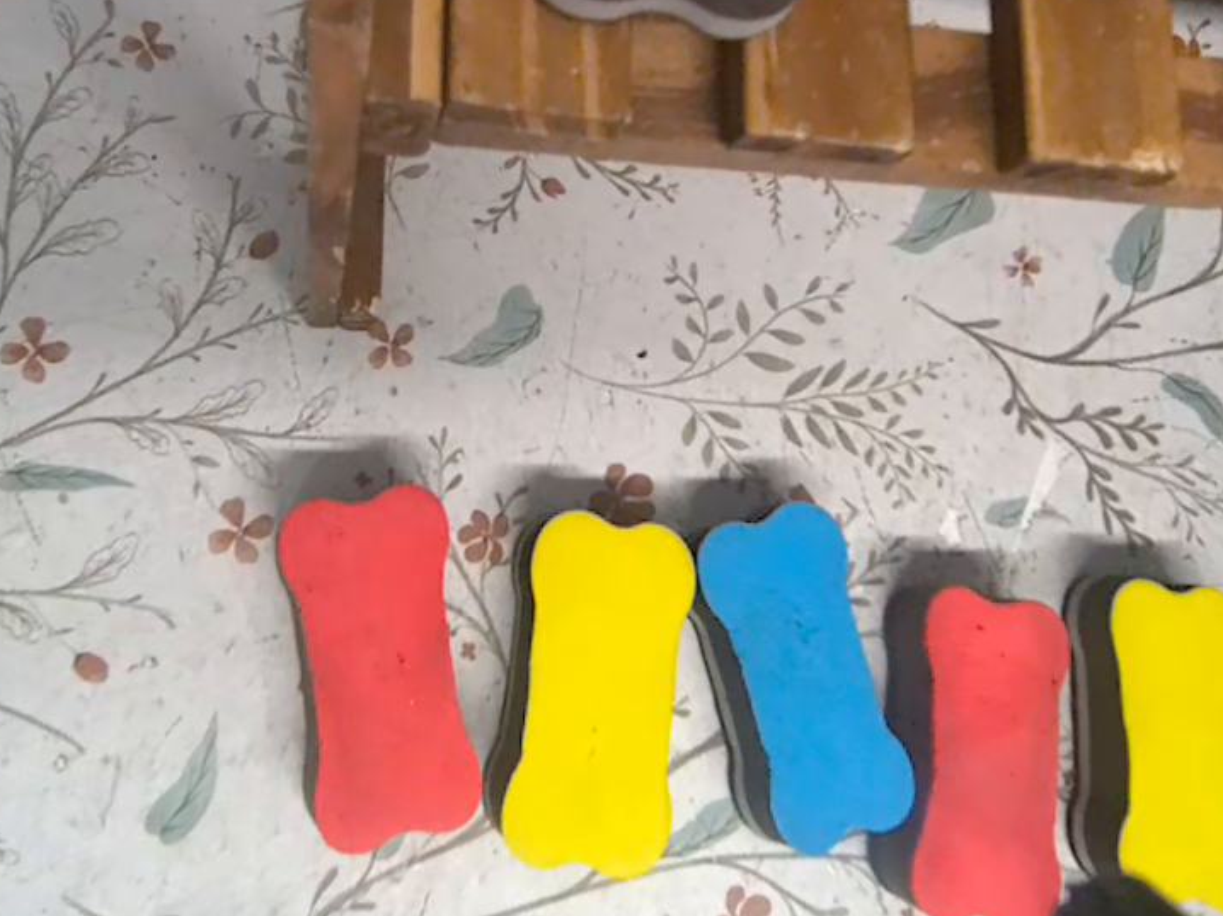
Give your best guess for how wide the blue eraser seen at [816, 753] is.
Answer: Around 35 mm.
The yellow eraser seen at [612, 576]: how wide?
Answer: Around 34 mm.
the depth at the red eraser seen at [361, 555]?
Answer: Around 251 mm.
